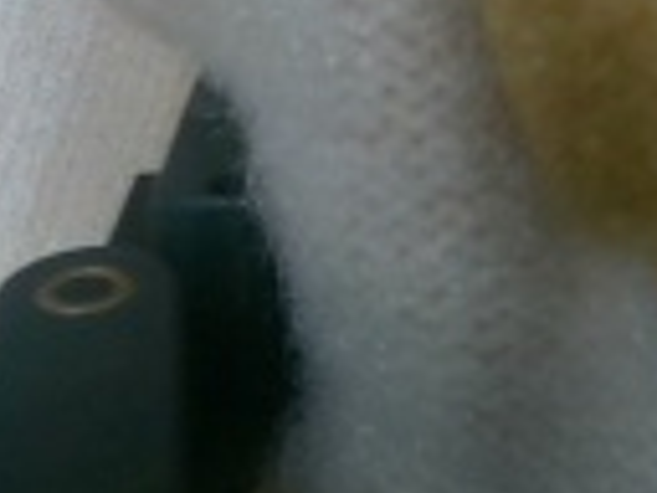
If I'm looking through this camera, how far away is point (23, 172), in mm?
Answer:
Estimated at 113 millimeters.
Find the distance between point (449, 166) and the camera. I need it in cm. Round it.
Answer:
7 centimeters from the camera.
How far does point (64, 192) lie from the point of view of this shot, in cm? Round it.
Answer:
Maybe 11 centimeters.
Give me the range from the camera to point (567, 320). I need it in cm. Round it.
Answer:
Point (567, 320) sits about 7 centimeters away.
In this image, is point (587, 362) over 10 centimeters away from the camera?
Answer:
No
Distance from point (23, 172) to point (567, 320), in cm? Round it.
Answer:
It comes to 6 centimeters.
